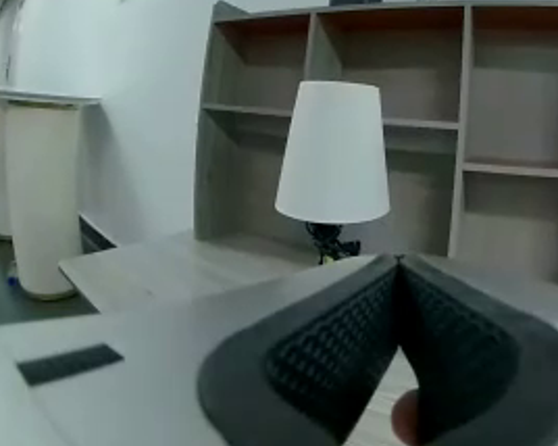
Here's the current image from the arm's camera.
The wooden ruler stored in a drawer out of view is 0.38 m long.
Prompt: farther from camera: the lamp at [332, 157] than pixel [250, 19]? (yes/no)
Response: No

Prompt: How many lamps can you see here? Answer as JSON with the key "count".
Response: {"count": 1}

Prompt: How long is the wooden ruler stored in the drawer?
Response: It's 0.38 m long.

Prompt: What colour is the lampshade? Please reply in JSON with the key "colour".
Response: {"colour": "white"}

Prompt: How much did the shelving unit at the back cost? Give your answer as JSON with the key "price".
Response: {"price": "can't tell from the photo"}

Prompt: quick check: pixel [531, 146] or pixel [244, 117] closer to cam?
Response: pixel [531, 146]

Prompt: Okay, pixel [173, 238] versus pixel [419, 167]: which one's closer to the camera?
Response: pixel [419, 167]

